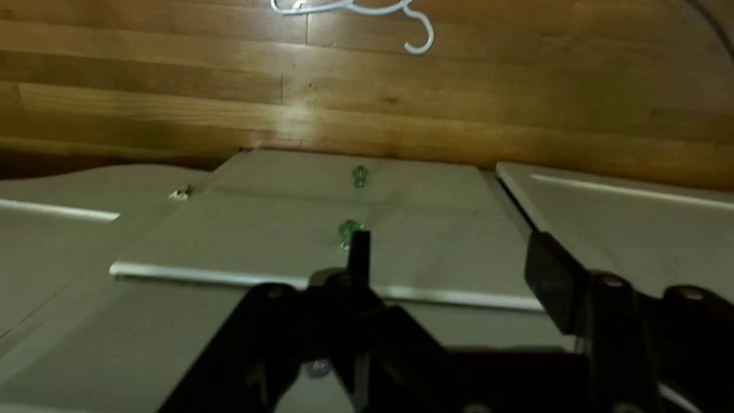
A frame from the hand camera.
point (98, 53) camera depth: 830 millimetres
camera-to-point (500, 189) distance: 760 millimetres
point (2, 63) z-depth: 844 millimetres
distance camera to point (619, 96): 819 millimetres
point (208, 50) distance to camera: 821 millimetres
